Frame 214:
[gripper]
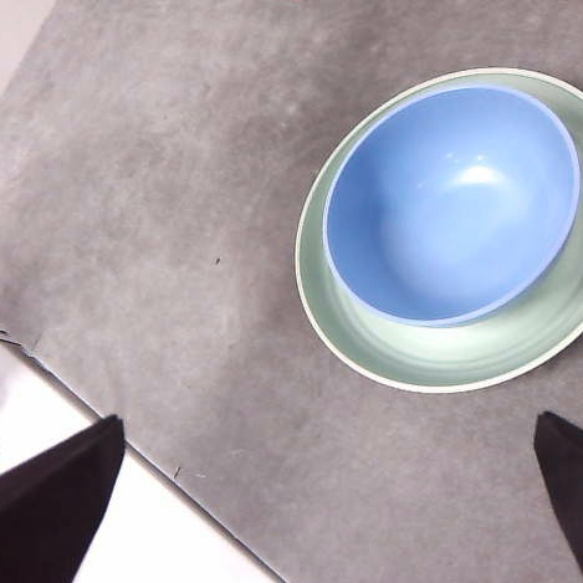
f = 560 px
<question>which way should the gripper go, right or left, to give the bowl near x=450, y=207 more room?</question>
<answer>Left</answer>
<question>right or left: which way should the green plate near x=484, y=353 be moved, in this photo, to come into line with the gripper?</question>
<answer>Left</answer>
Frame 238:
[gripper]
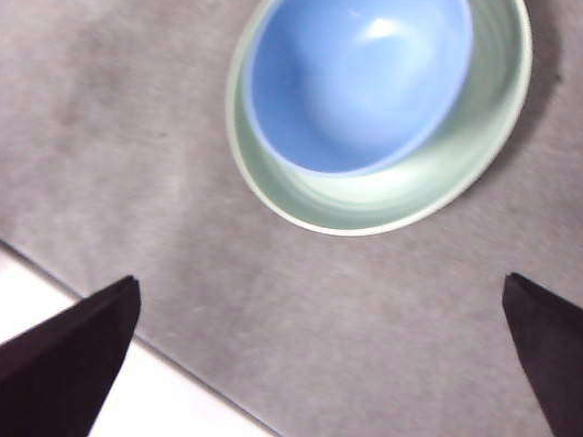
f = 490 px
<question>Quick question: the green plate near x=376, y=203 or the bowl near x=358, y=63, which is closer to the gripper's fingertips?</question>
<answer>The green plate</answer>
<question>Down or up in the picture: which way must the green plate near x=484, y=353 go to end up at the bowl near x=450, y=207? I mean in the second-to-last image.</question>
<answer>Up</answer>
